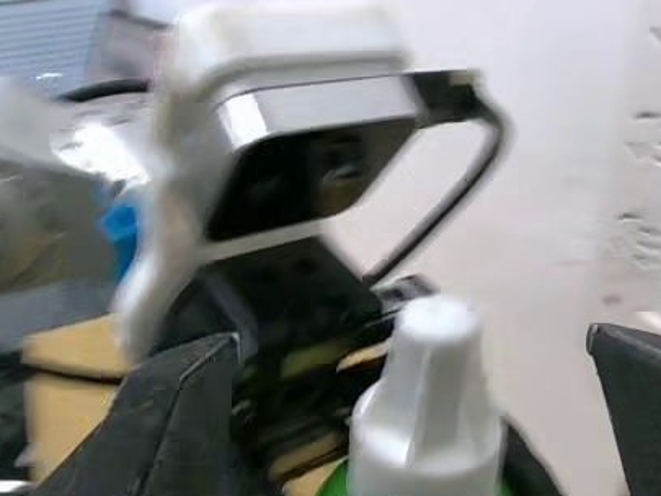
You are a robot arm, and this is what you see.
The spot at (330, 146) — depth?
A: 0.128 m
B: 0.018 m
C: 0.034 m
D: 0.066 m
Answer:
A
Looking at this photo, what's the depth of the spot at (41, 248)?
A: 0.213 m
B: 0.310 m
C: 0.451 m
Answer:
A
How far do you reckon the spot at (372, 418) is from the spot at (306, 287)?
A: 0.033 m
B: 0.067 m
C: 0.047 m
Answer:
C
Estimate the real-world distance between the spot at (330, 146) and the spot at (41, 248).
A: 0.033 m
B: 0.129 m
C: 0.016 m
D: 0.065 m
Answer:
B
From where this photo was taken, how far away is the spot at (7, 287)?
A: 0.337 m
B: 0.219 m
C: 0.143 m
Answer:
B
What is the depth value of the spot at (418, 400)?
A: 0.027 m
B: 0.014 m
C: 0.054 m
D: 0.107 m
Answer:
D
